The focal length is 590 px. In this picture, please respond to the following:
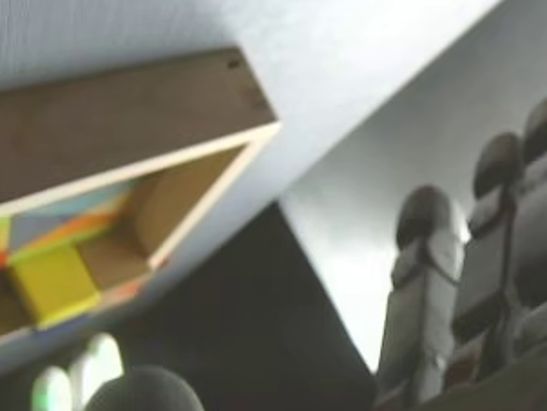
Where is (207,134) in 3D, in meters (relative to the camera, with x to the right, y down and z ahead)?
(-0.019, -0.021, 0.201)

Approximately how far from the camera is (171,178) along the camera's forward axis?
0.291 m

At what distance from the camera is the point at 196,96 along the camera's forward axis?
20.4 centimetres

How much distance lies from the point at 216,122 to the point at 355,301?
0.478 m

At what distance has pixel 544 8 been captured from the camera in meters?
0.422

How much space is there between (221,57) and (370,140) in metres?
0.364

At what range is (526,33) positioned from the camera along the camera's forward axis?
43.8 cm

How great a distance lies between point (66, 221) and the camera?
30.7cm

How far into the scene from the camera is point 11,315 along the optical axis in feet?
1.269

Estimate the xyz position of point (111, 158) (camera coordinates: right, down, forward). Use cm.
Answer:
(-4.3, -1.2, 18.7)

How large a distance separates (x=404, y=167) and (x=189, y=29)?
0.389m

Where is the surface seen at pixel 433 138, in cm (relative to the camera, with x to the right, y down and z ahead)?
(13.9, -6.2, 52.4)

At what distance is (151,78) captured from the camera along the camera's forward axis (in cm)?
20.1

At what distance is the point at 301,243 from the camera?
0.665 meters

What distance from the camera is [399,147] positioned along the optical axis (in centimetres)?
54.7
